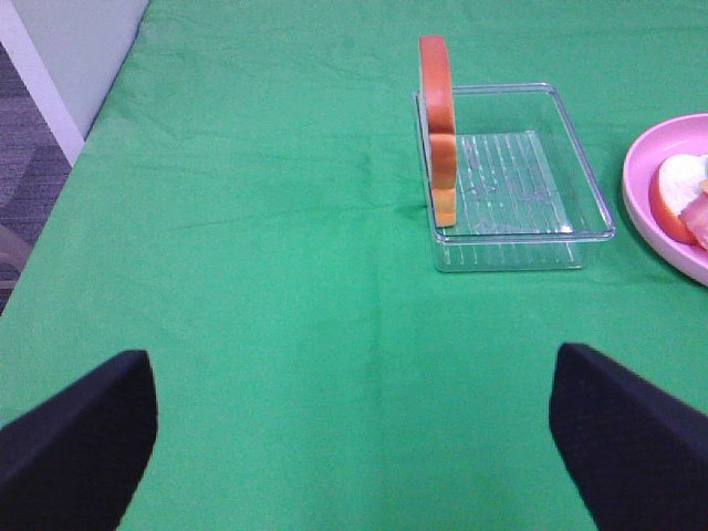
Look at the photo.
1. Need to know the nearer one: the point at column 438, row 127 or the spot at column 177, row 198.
point at column 438, row 127
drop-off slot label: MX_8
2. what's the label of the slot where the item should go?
the item should go to slot MX_8.
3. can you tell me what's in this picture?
a green-covered surface with a clear tray holding a long orange-brown object, part of a pink plate with some food-like items on the right, and two dark gripper fingers at the bottom.
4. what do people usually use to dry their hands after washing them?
a towel
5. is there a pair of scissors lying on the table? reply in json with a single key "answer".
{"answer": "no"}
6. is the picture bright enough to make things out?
yes, it's evenly lit and bright enough to see things clearly.
